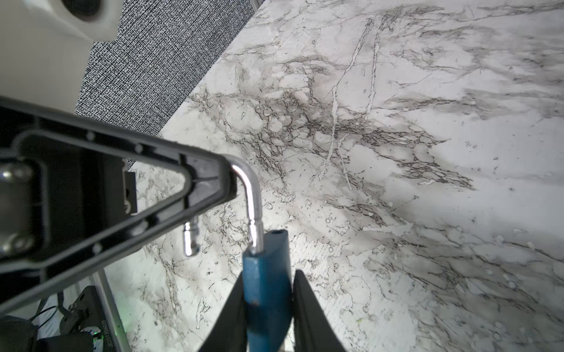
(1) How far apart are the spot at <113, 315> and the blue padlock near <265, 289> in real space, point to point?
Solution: From the spot at <113, 315> to the blue padlock near <265, 289> it is 36.8cm.
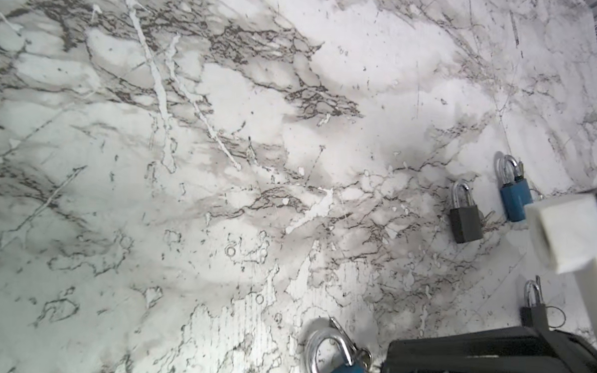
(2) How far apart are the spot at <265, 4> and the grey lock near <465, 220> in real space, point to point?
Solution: From the spot at <265, 4> to the grey lock near <465, 220> it is 22.6cm.
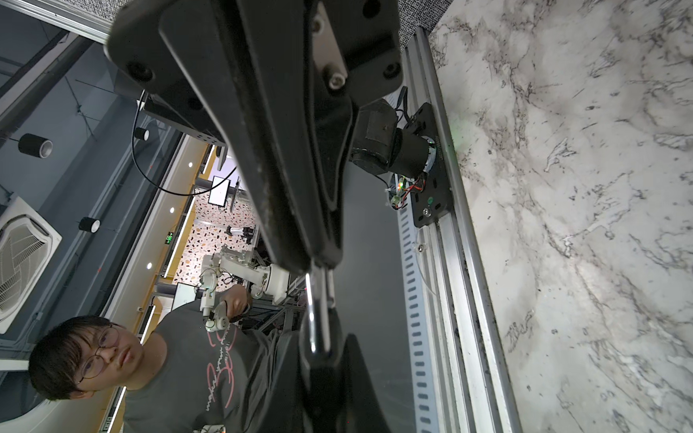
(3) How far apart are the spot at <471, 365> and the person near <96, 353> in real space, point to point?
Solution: From the spot at <471, 365> to the person near <96, 353> it is 92.9cm.
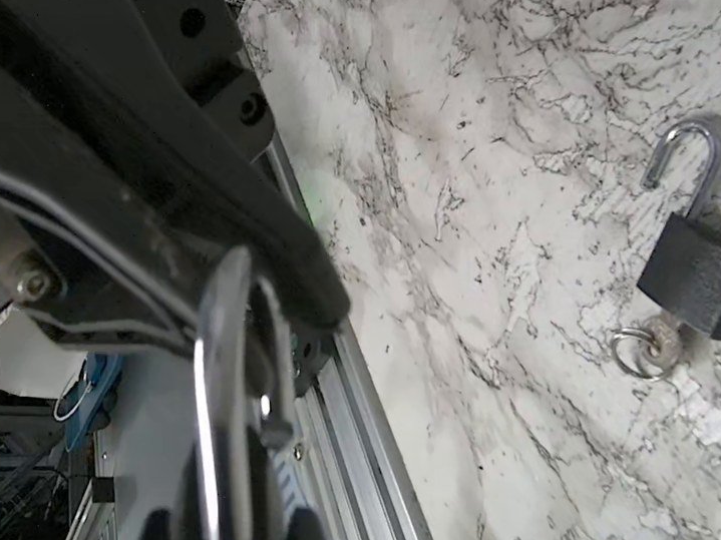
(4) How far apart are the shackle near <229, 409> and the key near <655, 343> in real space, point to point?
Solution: From the shackle near <229, 409> to the key near <655, 343> it is 21.8cm.
